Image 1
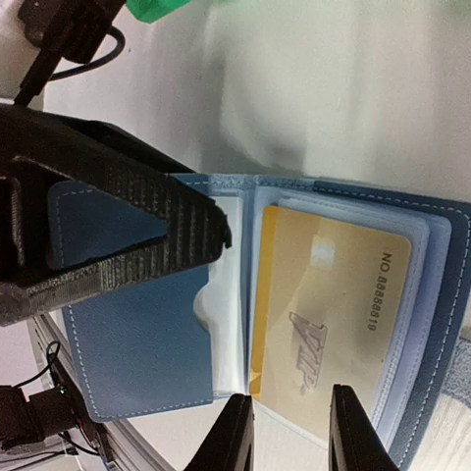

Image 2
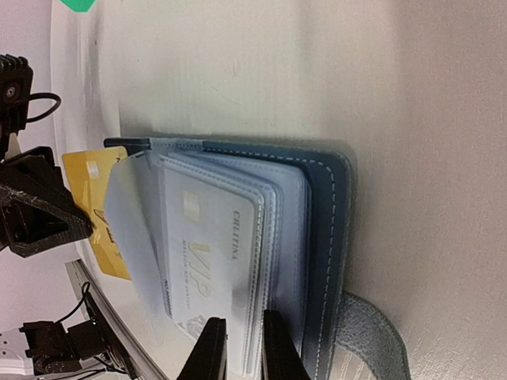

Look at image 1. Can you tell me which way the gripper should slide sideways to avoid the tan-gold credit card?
Left.
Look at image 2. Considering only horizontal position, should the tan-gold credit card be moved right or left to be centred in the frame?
Right.
